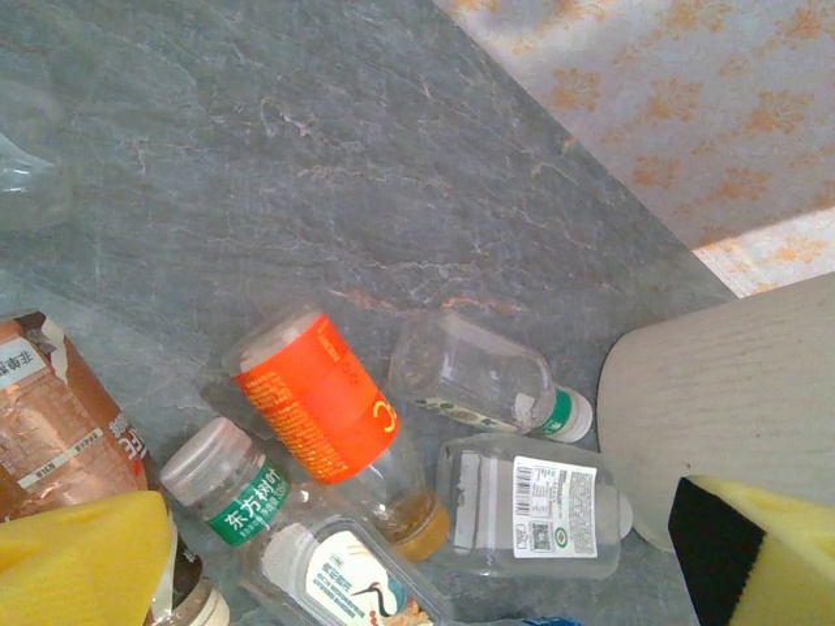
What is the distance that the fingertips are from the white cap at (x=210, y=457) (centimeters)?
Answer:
16.5 cm
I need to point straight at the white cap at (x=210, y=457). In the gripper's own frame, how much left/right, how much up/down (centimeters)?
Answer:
9.3 cm to the left, 8.5 cm down
